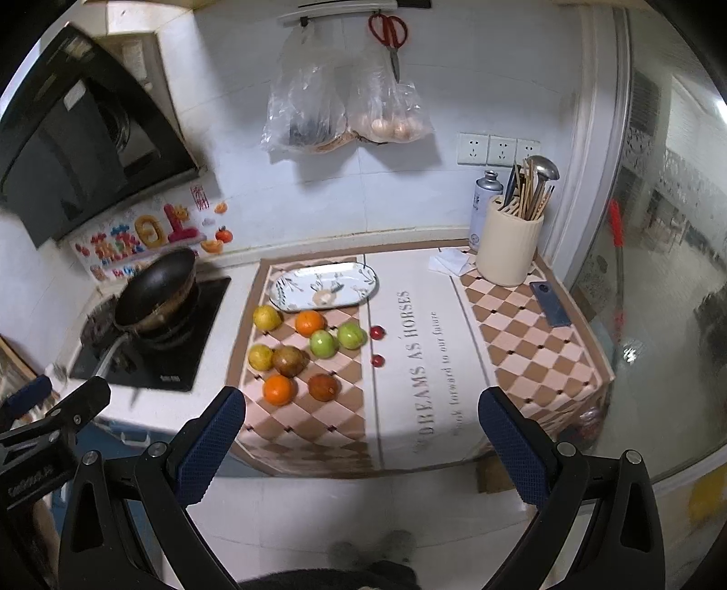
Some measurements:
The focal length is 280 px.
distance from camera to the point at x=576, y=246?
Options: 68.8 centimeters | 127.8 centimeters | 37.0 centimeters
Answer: 68.8 centimeters
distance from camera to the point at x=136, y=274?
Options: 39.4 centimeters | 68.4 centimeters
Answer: 68.4 centimeters
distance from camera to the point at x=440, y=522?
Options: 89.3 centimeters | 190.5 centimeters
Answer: 89.3 centimeters
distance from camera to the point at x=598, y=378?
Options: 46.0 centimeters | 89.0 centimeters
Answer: 46.0 centimeters
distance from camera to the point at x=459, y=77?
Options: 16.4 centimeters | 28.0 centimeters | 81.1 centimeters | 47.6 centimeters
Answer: 47.6 centimeters
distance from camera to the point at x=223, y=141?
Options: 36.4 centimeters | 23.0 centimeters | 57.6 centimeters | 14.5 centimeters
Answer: 57.6 centimeters
